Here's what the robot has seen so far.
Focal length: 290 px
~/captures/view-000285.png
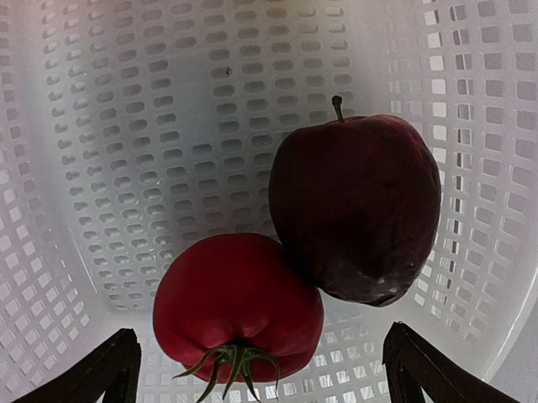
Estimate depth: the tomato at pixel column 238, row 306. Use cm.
around 10.2 centimetres
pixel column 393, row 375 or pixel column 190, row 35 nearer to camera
pixel column 393, row 375
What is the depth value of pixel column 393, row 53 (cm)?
around 12.0 centimetres
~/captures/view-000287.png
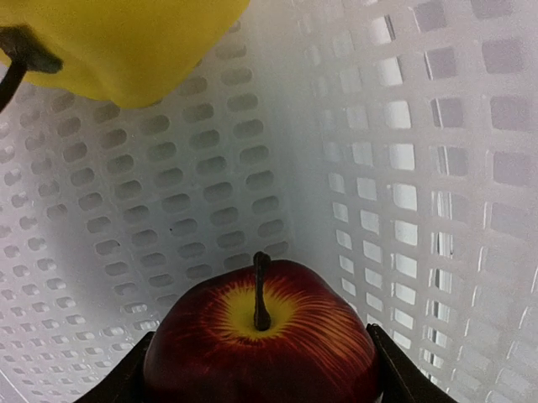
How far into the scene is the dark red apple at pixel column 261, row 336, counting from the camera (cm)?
around 6.9 centimetres
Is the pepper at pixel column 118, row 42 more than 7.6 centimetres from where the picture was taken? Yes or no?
no
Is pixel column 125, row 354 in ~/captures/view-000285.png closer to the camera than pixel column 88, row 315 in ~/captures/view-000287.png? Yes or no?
yes
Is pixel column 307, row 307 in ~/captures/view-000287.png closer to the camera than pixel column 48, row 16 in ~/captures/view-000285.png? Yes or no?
yes
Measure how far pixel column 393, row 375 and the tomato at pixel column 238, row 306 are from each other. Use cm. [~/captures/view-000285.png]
around 6.4 centimetres
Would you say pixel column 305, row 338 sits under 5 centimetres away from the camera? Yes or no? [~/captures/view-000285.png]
no
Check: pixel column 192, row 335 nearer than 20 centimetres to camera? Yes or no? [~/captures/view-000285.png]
yes
